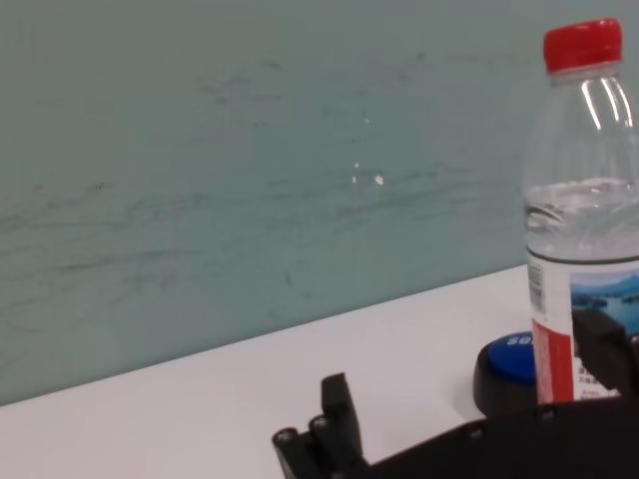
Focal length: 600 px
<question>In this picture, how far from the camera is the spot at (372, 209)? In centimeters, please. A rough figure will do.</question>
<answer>59</answer>
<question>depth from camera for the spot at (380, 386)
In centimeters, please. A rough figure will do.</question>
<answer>44</answer>
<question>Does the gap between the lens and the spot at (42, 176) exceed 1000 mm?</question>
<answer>no</answer>
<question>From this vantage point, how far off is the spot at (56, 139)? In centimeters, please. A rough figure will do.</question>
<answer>47</answer>
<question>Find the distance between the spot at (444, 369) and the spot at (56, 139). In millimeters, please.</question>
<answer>349</answer>
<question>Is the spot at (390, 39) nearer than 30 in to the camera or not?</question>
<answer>yes</answer>
